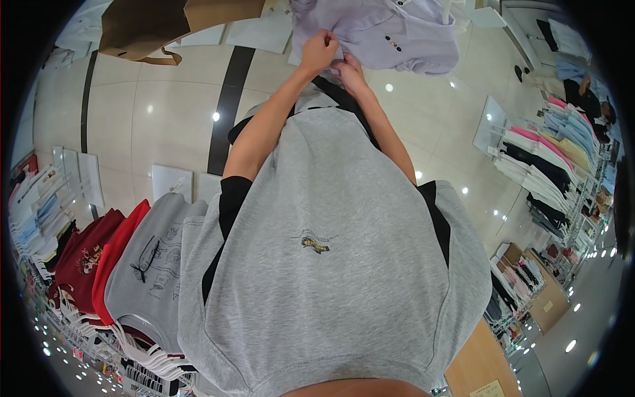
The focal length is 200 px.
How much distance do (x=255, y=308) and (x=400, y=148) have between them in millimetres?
405

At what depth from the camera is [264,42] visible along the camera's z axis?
0.939 meters

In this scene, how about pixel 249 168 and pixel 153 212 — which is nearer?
pixel 249 168

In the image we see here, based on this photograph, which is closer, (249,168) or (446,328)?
(446,328)

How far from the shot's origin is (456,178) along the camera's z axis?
173.1cm

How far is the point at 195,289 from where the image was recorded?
0.182 m

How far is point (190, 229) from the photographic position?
29.5 centimetres

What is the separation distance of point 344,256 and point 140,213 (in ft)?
2.703

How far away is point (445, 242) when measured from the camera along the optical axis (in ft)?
0.676

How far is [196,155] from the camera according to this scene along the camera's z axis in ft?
4.037

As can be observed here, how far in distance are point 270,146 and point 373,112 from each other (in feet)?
0.769

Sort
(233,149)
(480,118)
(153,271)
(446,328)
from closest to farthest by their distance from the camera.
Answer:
(446,328) → (233,149) → (153,271) → (480,118)

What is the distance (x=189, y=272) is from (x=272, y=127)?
0.277 meters

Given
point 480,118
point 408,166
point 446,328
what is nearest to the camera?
point 446,328

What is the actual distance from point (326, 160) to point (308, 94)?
227 mm

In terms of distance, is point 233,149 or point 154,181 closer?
point 233,149

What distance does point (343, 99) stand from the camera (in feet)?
1.399

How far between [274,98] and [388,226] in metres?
0.302

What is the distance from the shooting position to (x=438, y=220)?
9.00 inches

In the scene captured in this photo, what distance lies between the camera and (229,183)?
0.293 meters

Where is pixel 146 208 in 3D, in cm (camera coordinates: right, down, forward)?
(-72.0, 0.7, 61.1)

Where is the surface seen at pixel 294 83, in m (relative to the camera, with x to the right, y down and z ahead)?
(-0.051, -0.242, 0.347)

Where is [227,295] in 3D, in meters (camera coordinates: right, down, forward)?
(-0.098, 0.094, 0.183)
